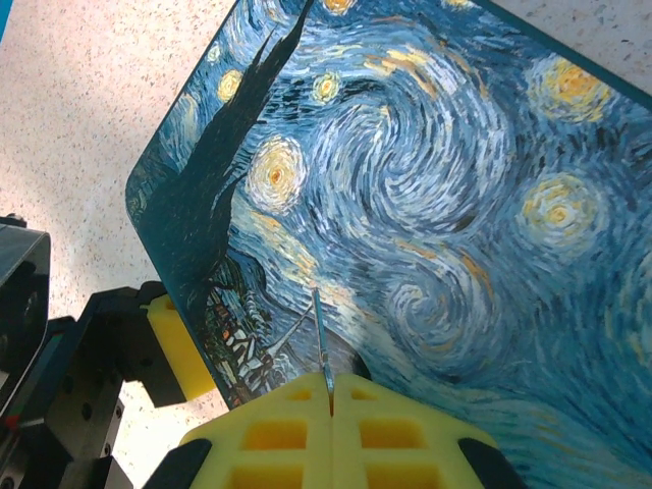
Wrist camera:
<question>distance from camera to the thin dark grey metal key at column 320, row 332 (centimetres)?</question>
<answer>10.6 cm</answer>
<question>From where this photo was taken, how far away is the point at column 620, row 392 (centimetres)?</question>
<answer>7.2 cm</answer>
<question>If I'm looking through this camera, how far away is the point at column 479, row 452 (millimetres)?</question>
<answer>60 mm</answer>
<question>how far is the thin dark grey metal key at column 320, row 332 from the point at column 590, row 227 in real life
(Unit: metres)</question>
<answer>0.066 m</answer>
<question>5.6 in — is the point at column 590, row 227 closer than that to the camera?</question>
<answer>yep</answer>
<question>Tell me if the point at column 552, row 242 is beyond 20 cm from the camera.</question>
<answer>nope</answer>
